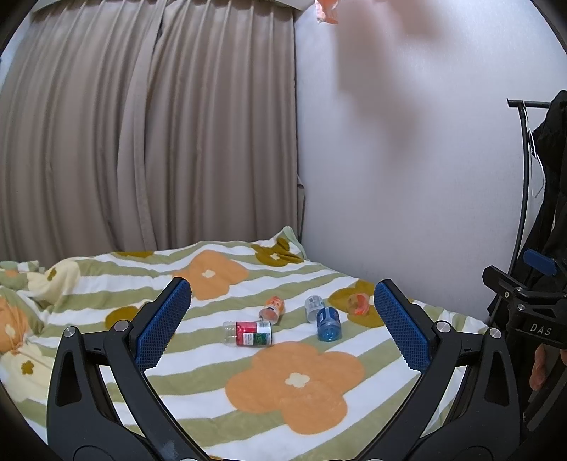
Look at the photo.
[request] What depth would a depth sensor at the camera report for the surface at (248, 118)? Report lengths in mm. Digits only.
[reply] 1155
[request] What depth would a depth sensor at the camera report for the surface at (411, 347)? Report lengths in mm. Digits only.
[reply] 67
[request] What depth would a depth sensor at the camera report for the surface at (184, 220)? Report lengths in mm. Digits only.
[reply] 1051
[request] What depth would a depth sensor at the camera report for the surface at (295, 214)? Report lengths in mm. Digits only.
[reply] 1397
